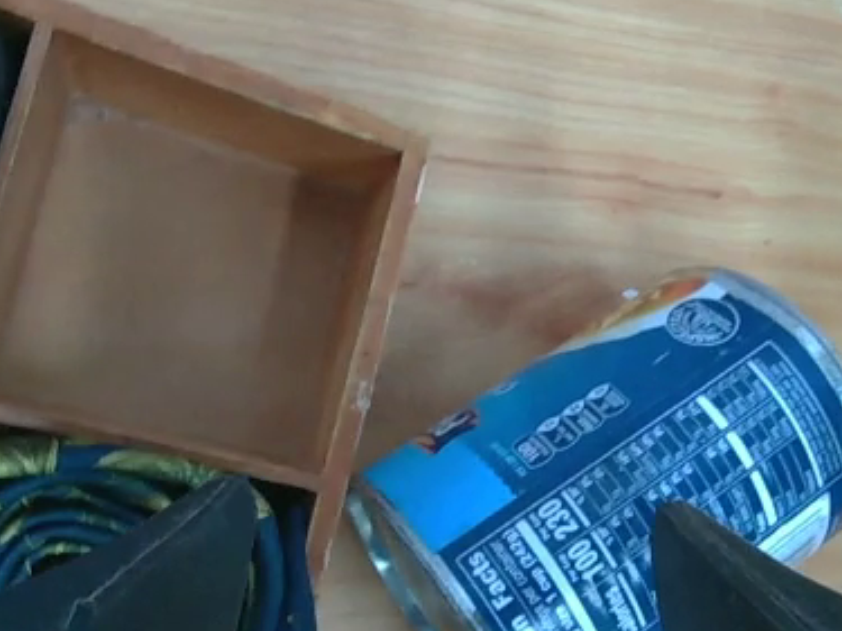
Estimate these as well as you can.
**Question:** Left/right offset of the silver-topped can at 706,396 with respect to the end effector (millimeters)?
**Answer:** Right by 58 millimeters

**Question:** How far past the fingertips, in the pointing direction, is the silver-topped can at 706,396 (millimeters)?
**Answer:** 50 millimeters

